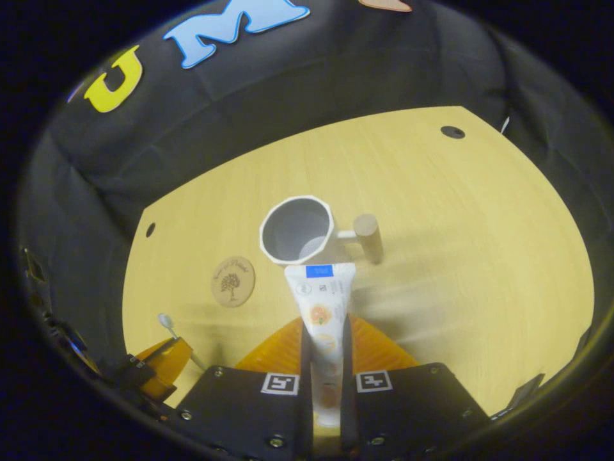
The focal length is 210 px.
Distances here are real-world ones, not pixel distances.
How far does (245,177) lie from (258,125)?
18.7 cm

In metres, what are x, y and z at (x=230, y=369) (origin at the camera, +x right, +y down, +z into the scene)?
(-0.037, 0.071, 0.069)

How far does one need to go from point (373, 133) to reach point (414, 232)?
1.014 ft

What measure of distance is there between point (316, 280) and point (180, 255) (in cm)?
42.0

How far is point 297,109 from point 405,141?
30.2 cm

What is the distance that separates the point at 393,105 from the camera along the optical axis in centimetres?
45.6

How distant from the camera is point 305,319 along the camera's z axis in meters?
0.132

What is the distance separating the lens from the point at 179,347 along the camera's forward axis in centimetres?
19.0

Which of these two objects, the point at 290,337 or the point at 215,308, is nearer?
the point at 290,337

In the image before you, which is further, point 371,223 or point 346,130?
point 346,130

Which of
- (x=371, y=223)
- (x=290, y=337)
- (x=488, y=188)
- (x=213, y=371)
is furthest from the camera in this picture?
(x=488, y=188)

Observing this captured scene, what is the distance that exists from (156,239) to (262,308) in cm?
48.2

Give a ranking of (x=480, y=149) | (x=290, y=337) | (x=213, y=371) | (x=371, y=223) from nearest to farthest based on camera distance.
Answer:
(x=213, y=371)
(x=290, y=337)
(x=371, y=223)
(x=480, y=149)

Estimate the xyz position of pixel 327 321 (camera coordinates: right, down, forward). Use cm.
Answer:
(1.3, 7.1, 12.8)

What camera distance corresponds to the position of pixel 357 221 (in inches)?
6.85

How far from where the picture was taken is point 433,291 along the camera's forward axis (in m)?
0.206

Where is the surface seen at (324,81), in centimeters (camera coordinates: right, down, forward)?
(3.3, -43.5, 39.7)

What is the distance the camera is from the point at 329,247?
0.599ft

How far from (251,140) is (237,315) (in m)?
0.522

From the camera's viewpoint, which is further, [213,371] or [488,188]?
[488,188]

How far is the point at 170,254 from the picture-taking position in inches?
17.33

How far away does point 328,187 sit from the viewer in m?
0.367

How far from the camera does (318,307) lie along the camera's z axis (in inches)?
5.25
